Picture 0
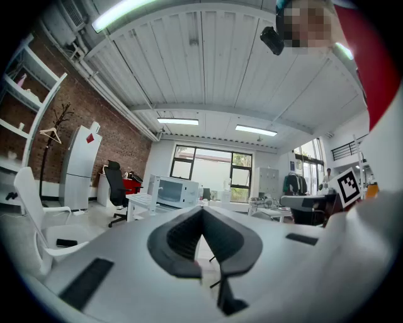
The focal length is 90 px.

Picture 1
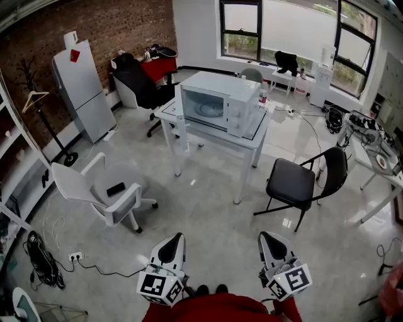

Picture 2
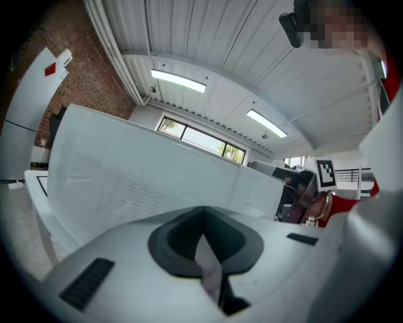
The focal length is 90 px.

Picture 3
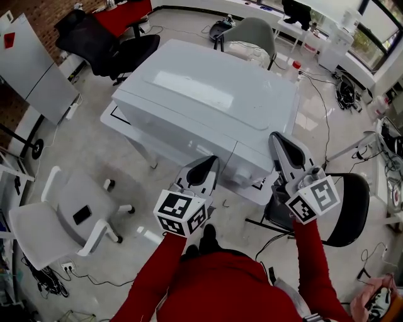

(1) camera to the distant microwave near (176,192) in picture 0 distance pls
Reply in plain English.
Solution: 0.77 metres from the camera.
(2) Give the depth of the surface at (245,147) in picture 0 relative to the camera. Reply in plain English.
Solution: It's about 3.67 metres away.
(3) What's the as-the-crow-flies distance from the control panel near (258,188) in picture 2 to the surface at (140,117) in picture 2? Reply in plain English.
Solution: Somewhere around 3.65 metres.
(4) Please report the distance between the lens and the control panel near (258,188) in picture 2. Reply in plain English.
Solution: It's 0.12 metres away.
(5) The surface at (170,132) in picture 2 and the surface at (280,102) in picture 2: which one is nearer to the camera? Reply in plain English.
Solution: That's the surface at (280,102) in picture 2.
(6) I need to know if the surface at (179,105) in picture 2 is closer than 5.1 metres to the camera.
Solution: yes
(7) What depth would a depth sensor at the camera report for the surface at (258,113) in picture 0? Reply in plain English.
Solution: Roughly 1.96 metres.
